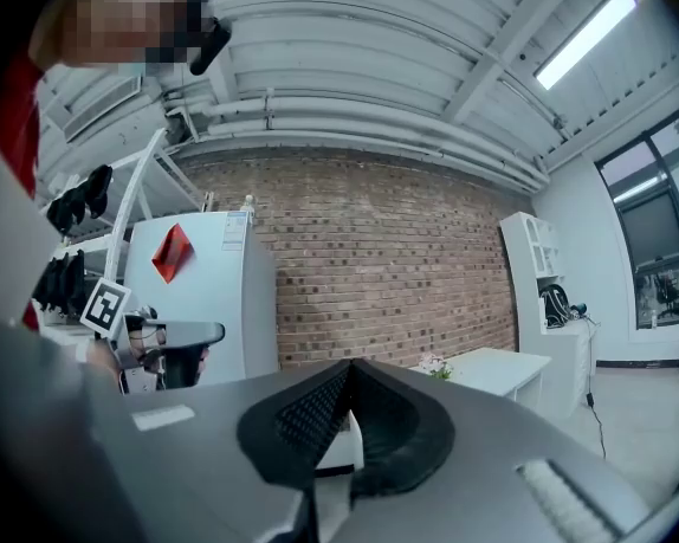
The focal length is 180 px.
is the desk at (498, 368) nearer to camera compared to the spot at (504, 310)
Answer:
Yes
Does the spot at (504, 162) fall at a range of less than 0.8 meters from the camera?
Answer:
No
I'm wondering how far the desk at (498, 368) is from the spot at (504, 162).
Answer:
2.05 meters
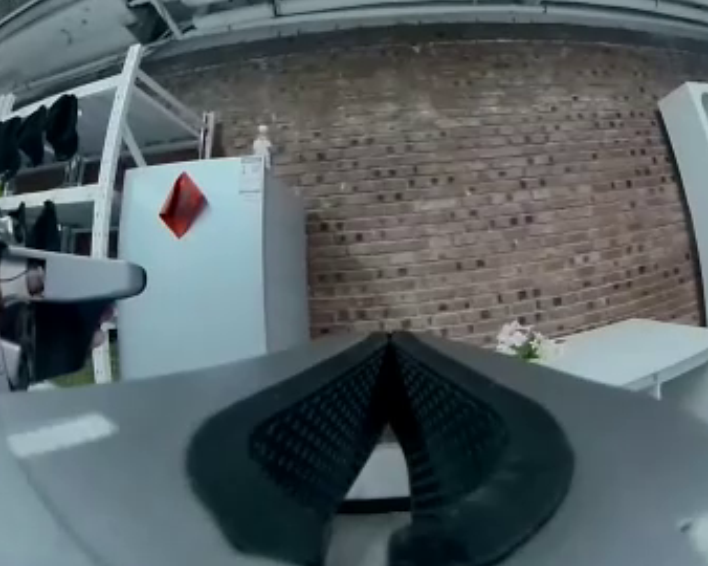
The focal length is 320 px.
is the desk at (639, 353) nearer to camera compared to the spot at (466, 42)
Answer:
Yes
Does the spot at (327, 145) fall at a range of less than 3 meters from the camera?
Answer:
Yes
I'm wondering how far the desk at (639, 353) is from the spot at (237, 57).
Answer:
2.40 meters
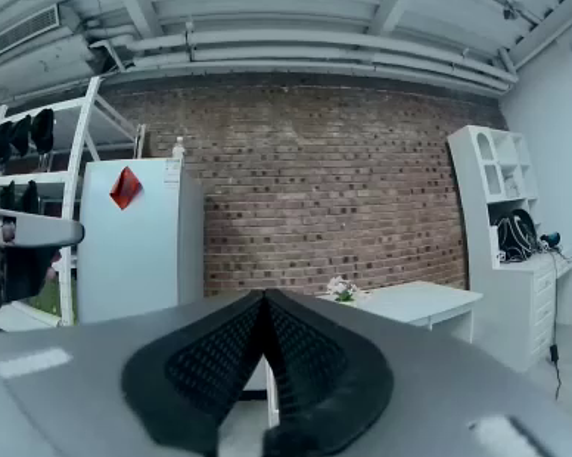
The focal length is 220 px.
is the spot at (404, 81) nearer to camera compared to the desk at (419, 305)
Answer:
No
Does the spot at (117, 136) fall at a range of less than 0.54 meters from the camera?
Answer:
No
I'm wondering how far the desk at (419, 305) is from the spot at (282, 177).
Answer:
1.15 meters
